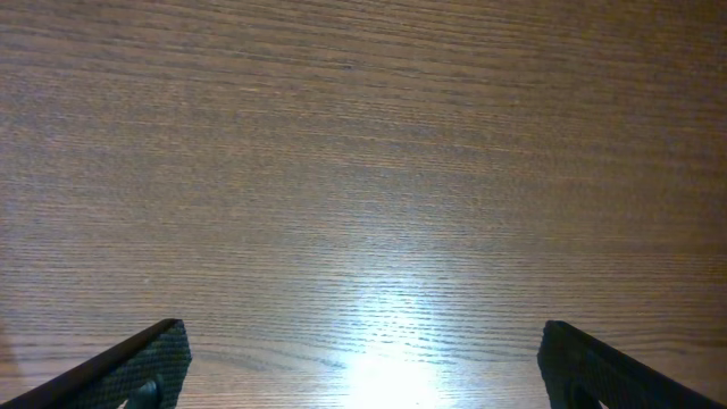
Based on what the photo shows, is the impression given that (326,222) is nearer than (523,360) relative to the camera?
Yes

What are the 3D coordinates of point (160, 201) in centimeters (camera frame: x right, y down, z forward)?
(-10.5, -0.1, 19.2)

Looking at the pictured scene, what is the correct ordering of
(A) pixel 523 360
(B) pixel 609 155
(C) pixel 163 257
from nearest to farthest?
(C) pixel 163 257 → (B) pixel 609 155 → (A) pixel 523 360

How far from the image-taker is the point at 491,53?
0.20 m

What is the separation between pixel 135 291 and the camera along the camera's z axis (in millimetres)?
205

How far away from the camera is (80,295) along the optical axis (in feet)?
0.66

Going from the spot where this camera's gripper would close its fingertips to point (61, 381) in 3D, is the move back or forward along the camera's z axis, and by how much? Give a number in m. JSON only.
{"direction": "back", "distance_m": 0.032}

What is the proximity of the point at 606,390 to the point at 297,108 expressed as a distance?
0.17m

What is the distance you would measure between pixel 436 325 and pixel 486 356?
0.05 m

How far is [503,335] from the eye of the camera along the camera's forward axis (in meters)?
0.25

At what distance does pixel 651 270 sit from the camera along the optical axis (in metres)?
0.26

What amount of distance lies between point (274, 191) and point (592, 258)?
0.693 feet

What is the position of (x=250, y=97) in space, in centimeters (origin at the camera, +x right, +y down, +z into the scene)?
(-5.5, -5.3, 18.4)

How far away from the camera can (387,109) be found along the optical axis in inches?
7.69

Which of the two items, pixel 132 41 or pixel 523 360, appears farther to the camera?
pixel 523 360

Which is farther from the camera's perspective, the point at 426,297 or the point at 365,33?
the point at 426,297

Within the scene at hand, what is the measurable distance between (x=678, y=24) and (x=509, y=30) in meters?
0.10

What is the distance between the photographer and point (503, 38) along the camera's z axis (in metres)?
0.19

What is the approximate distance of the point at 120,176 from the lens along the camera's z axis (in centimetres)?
18.6

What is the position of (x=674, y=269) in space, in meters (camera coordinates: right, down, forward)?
(0.223, 0.047, 0.259)

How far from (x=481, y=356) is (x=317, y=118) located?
195 mm

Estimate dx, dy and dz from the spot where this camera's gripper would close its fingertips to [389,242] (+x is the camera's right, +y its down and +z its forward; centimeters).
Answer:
(1.7, -1.1, 12.4)

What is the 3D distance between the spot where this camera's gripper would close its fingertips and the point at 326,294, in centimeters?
13.1

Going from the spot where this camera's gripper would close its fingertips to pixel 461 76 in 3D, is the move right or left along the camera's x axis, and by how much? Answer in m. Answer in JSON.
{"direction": "right", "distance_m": 0.054}

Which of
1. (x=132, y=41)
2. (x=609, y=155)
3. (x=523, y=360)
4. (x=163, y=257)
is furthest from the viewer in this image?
(x=523, y=360)

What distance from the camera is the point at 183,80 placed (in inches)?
6.96

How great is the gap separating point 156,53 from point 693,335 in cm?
40.7
